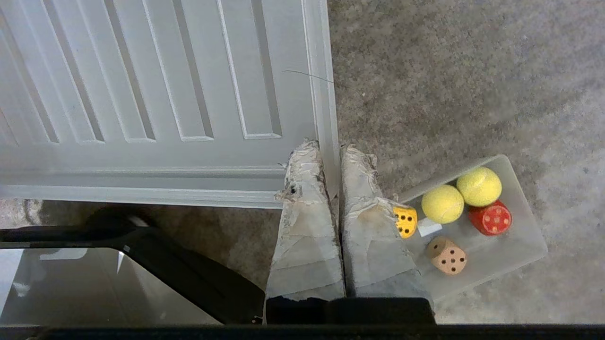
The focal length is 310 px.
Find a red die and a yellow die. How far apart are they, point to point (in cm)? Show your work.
Red die: at (490, 217), depth ≈ 50.7 cm
Yellow die: at (406, 215), depth ≈ 50.9 cm
Gap across the image ≈ 14.0 cm
Depth gap = 50.9 - 50.7 = 0.2 cm
Straight-line distance = √(gap across the image² + depth gap²) = √(14.0² + 0.2²) = 14.0 cm
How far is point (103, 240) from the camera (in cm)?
33.7
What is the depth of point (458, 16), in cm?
52.4
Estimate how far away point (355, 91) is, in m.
0.55
